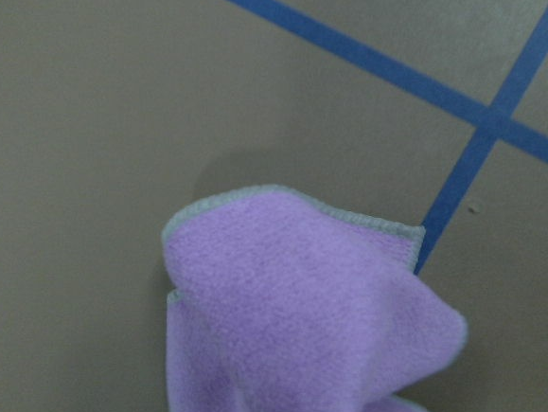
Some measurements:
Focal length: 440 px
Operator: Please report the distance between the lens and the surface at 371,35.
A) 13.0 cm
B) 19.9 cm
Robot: B
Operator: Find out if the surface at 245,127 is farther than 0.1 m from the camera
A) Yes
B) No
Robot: A
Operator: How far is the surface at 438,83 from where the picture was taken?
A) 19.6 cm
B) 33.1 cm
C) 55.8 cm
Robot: A
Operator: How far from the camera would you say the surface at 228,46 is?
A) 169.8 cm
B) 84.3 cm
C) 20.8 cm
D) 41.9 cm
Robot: C
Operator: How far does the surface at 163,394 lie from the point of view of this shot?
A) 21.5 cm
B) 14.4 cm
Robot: A
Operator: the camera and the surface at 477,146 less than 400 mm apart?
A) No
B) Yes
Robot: B
